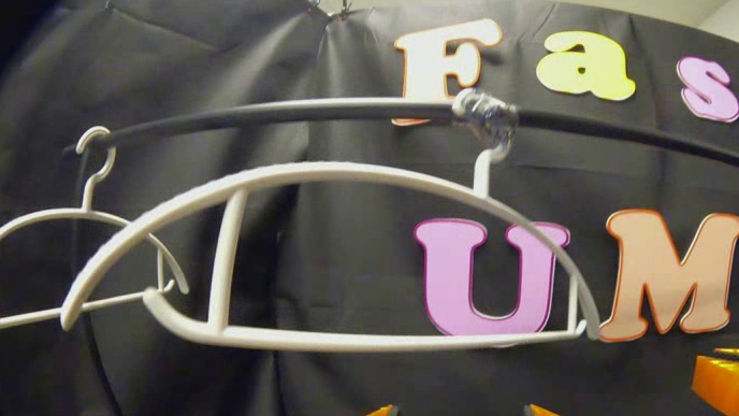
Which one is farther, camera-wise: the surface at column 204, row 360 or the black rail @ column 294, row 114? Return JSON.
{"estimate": "surface at column 204, row 360"}
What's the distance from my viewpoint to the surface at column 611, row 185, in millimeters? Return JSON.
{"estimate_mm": 503}
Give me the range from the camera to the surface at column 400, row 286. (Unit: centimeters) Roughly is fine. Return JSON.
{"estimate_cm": 70}
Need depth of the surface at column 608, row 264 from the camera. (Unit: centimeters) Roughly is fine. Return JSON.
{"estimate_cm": 49}
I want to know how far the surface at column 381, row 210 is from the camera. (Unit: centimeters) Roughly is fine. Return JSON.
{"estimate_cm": 73}
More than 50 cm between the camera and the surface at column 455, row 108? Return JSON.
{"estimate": false}
